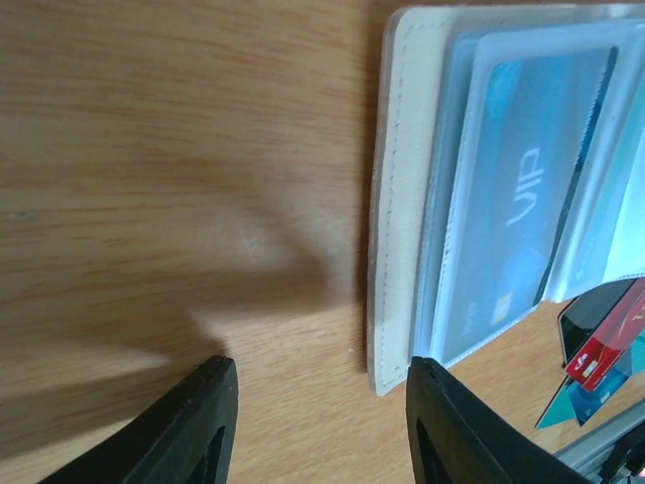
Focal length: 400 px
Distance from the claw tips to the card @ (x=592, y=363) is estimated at 0.205m.
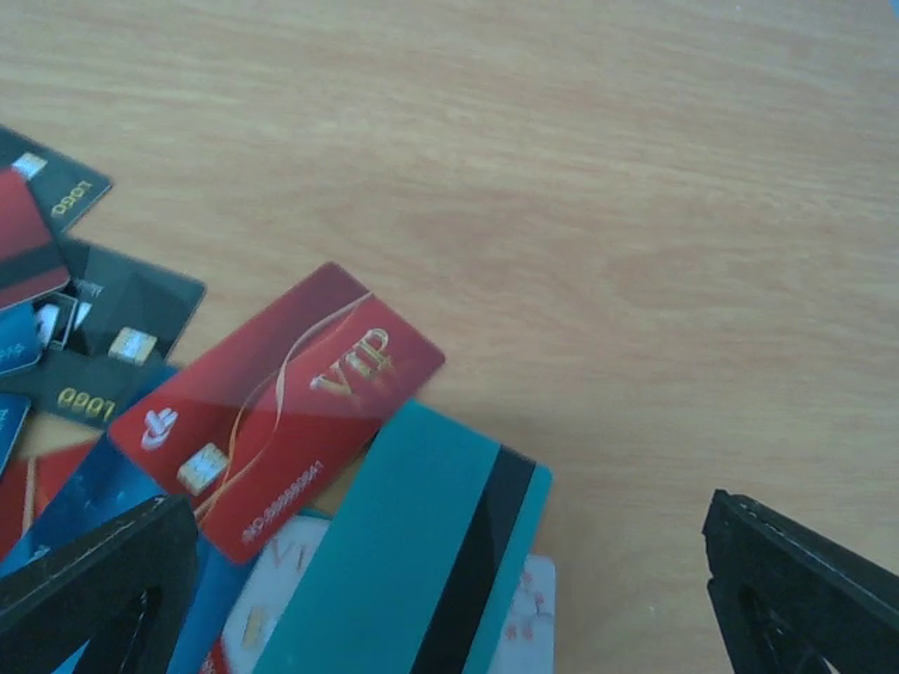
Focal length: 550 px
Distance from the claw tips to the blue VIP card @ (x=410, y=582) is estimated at 0.064m.
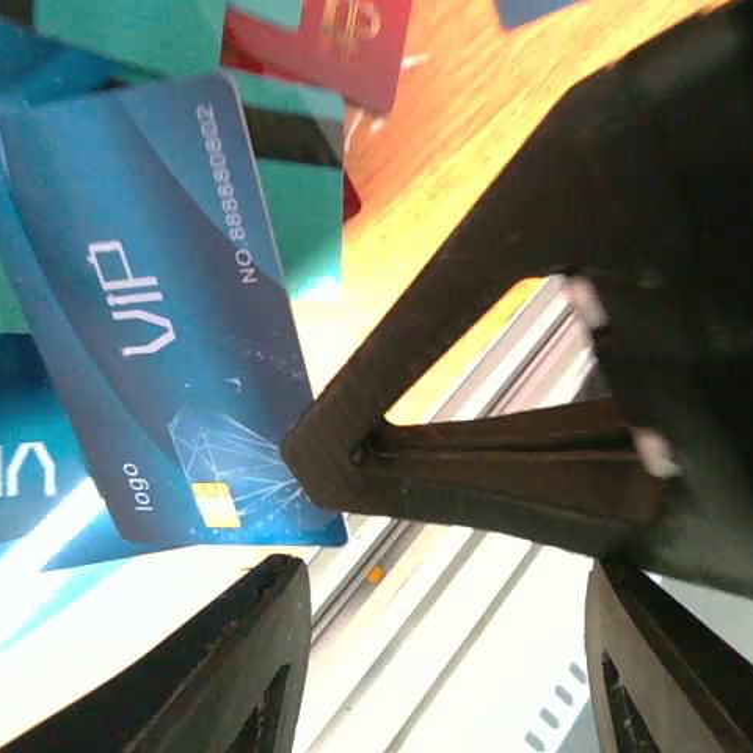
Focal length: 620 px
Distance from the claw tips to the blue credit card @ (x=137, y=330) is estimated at 0.071m.
